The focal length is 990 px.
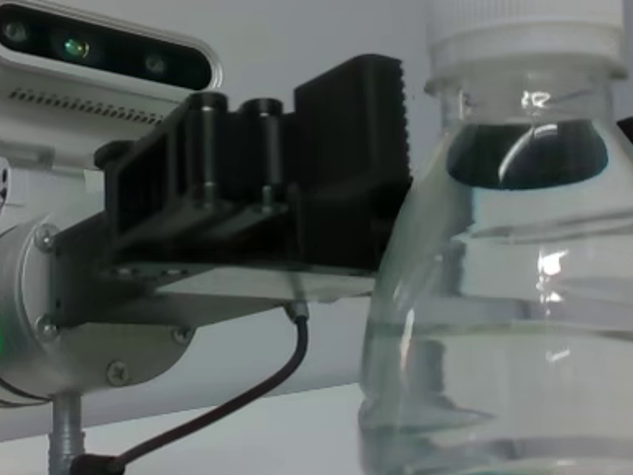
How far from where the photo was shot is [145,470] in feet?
2.232

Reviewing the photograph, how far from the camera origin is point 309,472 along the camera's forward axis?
2.201ft

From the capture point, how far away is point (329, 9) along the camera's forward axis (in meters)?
0.733

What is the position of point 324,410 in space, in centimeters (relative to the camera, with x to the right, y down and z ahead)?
(0.6, 13.3, 76.7)

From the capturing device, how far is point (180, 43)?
0.332 metres

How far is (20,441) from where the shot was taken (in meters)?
0.732

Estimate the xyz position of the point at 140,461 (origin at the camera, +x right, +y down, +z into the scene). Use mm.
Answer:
(-123, 156, 694)

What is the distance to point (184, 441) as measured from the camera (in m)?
0.720

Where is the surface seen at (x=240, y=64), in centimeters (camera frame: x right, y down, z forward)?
(-5.5, -12.7, 72.5)

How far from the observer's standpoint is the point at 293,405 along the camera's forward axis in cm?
77.6

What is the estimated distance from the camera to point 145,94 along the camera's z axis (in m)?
0.324

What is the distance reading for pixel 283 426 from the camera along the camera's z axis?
740 millimetres
